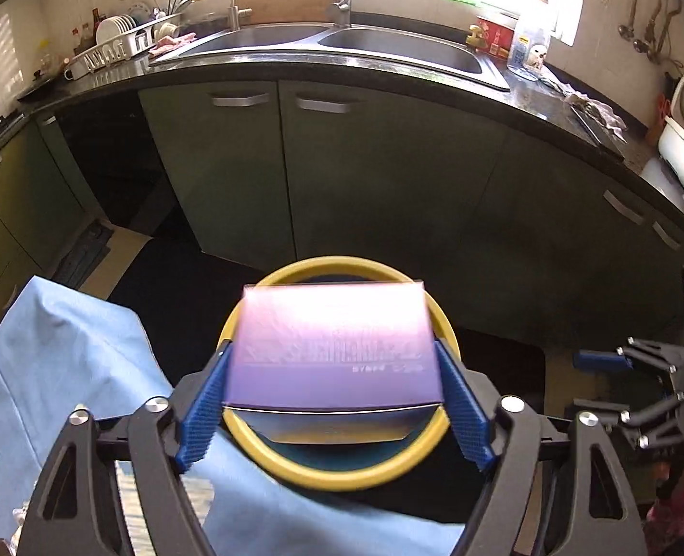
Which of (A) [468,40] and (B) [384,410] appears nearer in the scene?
(B) [384,410]

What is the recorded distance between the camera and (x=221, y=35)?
1.942 ft

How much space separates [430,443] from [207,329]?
0.871 m

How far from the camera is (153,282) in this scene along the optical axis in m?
1.003

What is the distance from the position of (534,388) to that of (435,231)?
2.322 feet

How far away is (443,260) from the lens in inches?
26.99

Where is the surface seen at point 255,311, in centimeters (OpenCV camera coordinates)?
(-3.3, 1.3, 10.8)

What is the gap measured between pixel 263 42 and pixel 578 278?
108.1 centimetres

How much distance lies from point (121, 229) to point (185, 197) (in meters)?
0.744

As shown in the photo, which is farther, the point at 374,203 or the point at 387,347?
the point at 374,203

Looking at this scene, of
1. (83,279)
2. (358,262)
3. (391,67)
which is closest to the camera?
(358,262)

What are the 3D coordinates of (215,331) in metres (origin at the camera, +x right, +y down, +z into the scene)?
(-0.419, 0.179, 0.911)

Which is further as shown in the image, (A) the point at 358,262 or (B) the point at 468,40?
(B) the point at 468,40

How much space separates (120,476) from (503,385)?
39.84 inches

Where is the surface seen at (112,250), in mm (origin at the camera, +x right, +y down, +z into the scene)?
(-1097, -126, 1102)

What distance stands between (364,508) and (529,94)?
0.668m

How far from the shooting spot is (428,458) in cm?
74.4

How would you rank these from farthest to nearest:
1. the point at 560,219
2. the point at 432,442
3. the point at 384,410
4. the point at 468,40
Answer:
the point at 468,40 → the point at 560,219 → the point at 432,442 → the point at 384,410

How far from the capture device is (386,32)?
577mm

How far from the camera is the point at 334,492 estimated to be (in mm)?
214

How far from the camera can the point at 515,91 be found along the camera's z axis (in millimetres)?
387

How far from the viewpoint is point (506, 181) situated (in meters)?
0.451

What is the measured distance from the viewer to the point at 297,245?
0.813m
